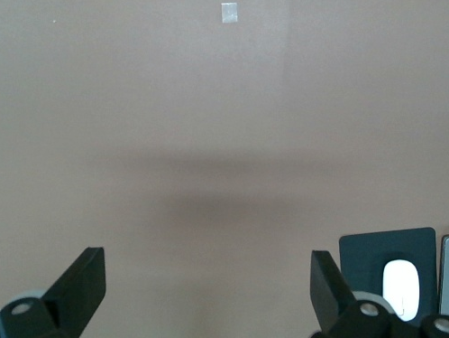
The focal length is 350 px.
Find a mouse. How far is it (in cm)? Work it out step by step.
Pixel: (401, 286)
Edges: (382, 290), (419, 290)
Size in the image = 419 − 382 = 37 px
Actual size ≈ 6.2 cm
Distance = focal length × actual size / size in the image = 350 × 6.2 / 37 = 58.6 cm
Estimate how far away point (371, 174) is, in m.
0.57
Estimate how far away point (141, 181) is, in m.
0.58
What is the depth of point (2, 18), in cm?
55.5
